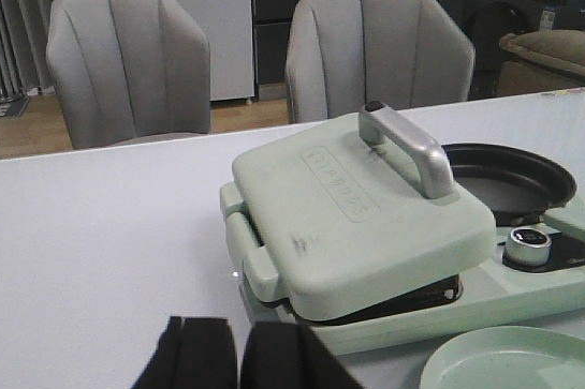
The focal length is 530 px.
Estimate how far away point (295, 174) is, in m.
0.50
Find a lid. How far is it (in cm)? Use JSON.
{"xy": [345, 224], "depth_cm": 42.2}
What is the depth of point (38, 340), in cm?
48.8
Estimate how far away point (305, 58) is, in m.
1.29
